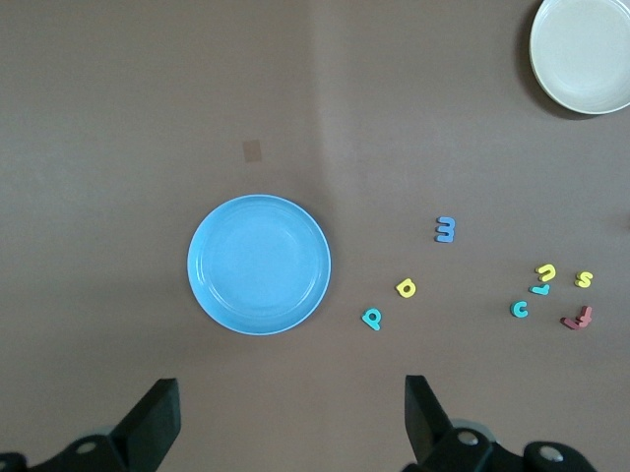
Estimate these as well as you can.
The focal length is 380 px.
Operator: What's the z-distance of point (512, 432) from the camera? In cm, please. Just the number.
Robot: 59.8
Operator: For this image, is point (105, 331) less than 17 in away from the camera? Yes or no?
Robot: no
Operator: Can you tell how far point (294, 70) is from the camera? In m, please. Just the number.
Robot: 0.534
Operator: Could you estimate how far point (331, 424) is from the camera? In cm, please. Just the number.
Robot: 58.1
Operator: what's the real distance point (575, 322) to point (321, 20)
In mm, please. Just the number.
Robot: 589
